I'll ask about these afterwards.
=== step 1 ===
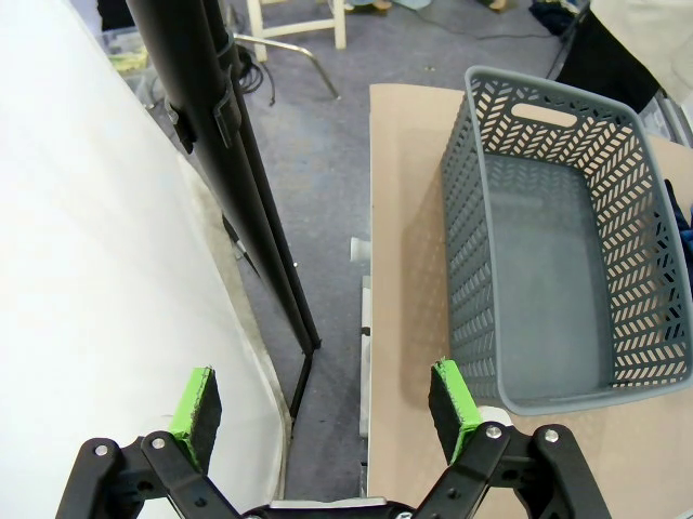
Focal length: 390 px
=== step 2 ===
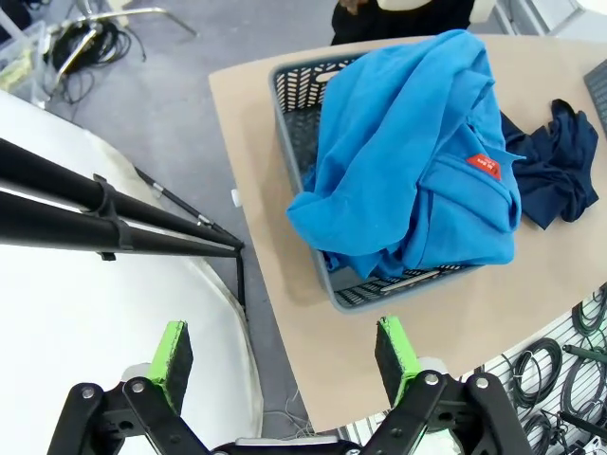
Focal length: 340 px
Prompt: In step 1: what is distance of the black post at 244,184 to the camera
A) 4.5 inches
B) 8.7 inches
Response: B

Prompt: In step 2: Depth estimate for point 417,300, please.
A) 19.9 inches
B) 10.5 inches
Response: A

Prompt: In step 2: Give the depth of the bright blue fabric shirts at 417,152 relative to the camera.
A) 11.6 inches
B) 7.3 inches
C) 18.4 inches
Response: A

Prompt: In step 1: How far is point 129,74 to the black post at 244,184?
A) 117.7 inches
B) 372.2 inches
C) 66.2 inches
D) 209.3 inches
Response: C

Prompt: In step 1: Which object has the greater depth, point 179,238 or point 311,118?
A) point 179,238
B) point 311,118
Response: B

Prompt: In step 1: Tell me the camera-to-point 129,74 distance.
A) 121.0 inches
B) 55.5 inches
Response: B

